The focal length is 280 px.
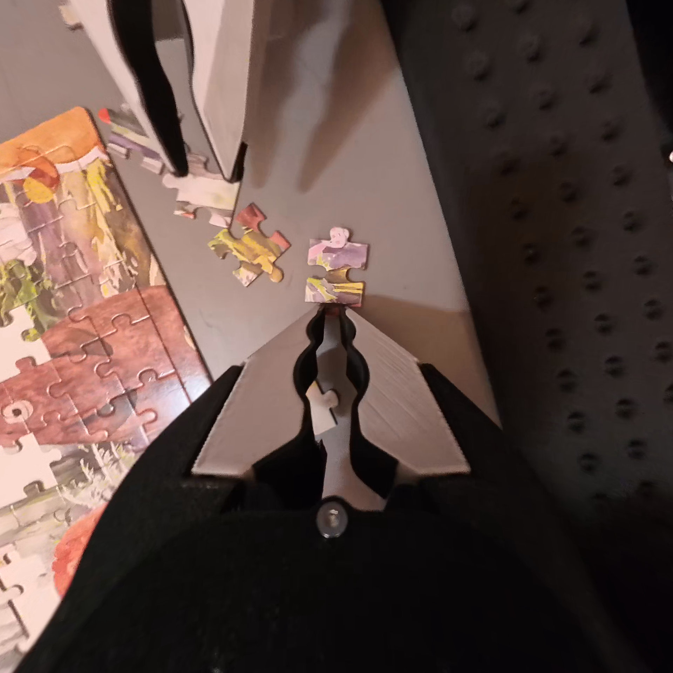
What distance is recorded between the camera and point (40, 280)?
0.522 ft

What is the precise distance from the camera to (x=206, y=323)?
0.160 meters

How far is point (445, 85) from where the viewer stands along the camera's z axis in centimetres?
13.3

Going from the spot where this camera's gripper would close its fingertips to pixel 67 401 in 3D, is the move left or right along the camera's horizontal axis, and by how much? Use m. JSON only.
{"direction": "left", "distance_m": 0.156}

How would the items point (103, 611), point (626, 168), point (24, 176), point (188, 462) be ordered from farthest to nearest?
1. point (24, 176)
2. point (626, 168)
3. point (188, 462)
4. point (103, 611)

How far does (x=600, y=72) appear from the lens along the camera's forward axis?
0.127m

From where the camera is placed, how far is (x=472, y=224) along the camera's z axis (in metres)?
0.140

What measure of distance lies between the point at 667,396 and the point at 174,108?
250mm

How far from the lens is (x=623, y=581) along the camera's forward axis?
0.469 ft

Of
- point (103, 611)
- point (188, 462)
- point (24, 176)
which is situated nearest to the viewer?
point (103, 611)

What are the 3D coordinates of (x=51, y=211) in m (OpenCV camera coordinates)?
(-0.158, -0.069, 0.156)

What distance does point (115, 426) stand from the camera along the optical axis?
16.4cm

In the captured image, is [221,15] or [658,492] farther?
[658,492]

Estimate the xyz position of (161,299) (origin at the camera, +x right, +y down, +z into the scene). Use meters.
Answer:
(-0.098, -0.021, 0.159)

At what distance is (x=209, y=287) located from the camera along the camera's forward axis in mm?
159

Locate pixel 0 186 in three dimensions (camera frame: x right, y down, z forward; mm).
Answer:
(-186, -83, 156)

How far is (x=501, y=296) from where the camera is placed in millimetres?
140

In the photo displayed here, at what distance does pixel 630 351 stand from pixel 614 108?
0.112 meters

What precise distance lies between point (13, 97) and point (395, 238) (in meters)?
0.220

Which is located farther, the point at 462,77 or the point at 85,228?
the point at 85,228

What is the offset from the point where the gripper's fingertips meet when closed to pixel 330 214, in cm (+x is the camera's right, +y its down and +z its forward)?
(-0.4, -5.2, 0.1)

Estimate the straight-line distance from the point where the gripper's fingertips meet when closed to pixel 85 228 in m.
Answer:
0.147

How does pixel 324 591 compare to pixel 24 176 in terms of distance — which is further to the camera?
pixel 24 176

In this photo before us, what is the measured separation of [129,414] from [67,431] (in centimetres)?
3.9

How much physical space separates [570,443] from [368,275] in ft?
0.433

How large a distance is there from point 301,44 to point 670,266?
0.212 metres

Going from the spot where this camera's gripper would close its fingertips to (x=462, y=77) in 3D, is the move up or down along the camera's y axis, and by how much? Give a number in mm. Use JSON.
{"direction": "up", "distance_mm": 105}
